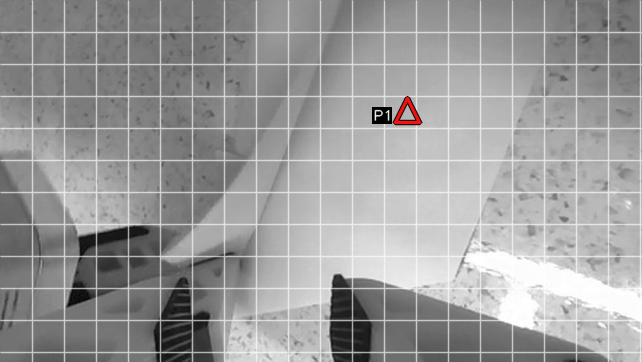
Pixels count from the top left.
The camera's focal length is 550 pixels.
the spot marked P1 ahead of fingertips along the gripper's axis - 7.5 cm
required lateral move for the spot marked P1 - right
